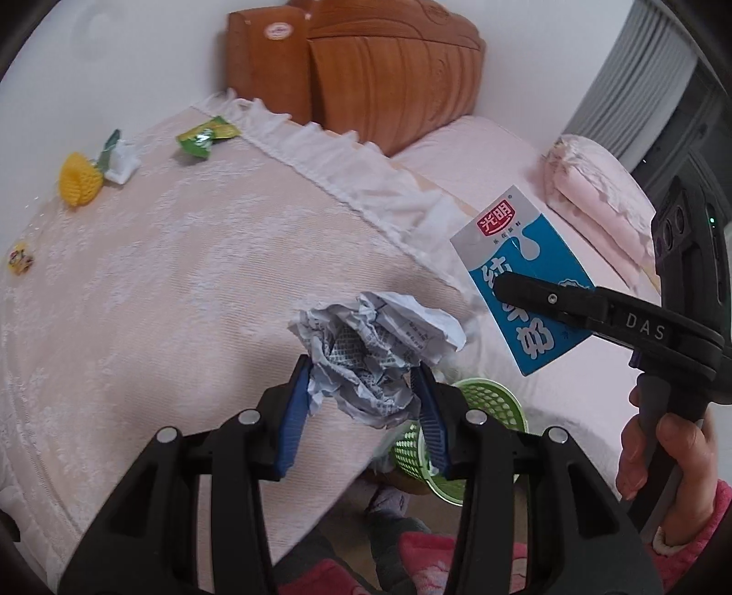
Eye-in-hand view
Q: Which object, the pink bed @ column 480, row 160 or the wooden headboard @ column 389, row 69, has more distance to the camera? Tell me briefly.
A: I'd go with the pink bed.
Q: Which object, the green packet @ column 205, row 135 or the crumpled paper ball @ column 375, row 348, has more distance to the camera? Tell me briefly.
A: I'd go with the green packet.
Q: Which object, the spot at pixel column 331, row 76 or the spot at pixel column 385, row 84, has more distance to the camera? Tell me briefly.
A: I'd go with the spot at pixel column 385, row 84.
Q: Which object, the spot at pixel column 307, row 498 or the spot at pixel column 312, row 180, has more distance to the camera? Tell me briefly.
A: I'd go with the spot at pixel column 312, row 180.
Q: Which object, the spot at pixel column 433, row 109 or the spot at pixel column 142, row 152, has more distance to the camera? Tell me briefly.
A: I'd go with the spot at pixel column 433, row 109.
